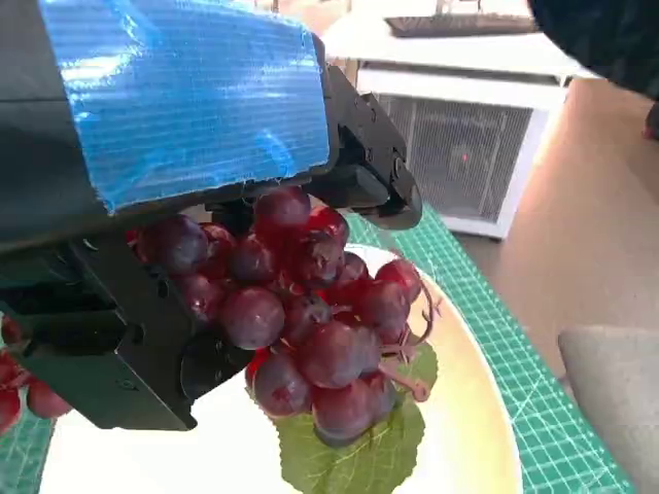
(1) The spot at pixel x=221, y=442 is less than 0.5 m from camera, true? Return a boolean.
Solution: True
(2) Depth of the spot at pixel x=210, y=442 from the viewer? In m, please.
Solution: 0.251 m
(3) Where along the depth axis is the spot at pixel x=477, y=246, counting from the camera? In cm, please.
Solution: 164.9 cm
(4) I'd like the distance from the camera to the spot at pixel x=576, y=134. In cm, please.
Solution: 256.2 cm
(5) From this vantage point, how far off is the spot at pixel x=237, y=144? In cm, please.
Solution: 6.6 cm
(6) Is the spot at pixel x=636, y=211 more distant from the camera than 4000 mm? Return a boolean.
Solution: False
